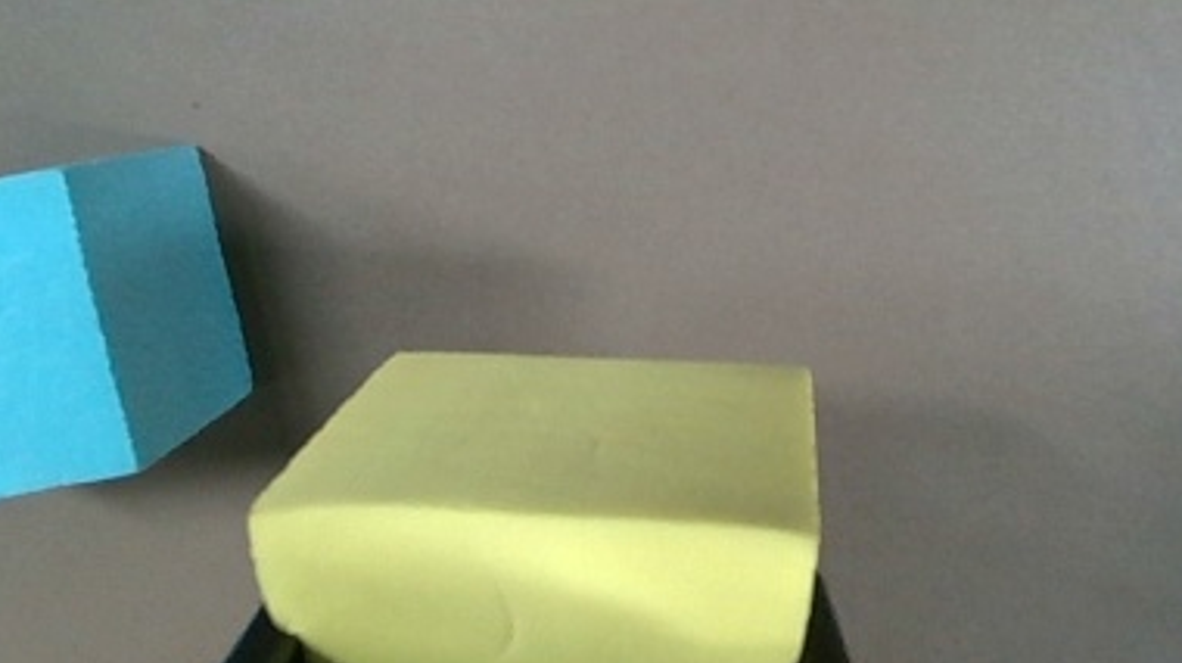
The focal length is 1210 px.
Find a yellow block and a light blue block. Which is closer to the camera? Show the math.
Yellow block: at (539, 561), depth ≈ 12.6 cm
Light blue block: at (20, 334), depth ≈ 22.2 cm
Compare the depths: 12.6 < 22.2
Answer: yellow block
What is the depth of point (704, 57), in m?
0.268
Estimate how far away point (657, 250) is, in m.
0.273
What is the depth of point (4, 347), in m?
0.223
